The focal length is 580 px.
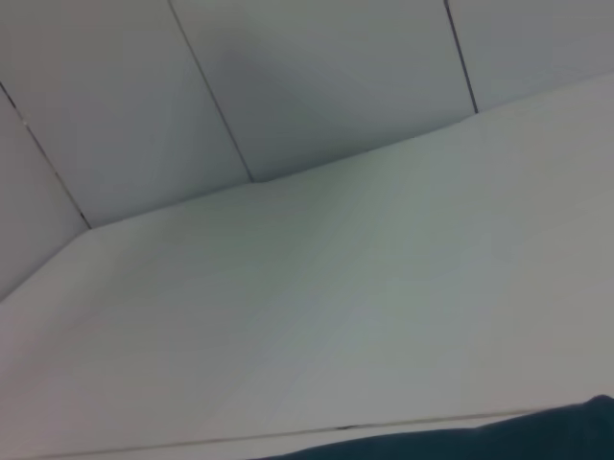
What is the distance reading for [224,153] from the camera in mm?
1011

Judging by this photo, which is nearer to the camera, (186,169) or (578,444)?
(578,444)

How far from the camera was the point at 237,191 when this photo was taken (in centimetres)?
101.4

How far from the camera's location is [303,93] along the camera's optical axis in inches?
35.98

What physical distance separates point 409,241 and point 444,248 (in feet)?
0.166

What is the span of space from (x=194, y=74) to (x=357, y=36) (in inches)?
11.03

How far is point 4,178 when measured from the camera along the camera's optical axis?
1024 mm

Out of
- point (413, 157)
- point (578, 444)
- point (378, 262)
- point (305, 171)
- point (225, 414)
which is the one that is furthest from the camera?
point (305, 171)

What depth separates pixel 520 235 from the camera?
520 mm

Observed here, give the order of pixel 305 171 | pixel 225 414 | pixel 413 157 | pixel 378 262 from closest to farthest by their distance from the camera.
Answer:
1. pixel 225 414
2. pixel 378 262
3. pixel 413 157
4. pixel 305 171

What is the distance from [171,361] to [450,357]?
286 millimetres

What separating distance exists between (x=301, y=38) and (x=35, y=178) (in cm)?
57.1

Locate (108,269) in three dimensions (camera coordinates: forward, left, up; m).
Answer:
(0.909, 0.318, -0.059)

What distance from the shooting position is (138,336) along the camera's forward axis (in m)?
0.652

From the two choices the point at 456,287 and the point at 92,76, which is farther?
the point at 92,76

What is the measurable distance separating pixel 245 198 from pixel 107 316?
306mm

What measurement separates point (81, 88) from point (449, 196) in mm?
705

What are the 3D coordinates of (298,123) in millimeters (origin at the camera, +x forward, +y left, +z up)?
(942, 23, 176)

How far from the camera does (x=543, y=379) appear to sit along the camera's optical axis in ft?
1.185

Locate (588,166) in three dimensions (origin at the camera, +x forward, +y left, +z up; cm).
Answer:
(58.5, -27.4, 6.5)

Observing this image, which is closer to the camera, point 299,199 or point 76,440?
point 76,440

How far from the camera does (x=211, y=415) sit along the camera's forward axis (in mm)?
465

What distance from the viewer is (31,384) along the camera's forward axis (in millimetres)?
661
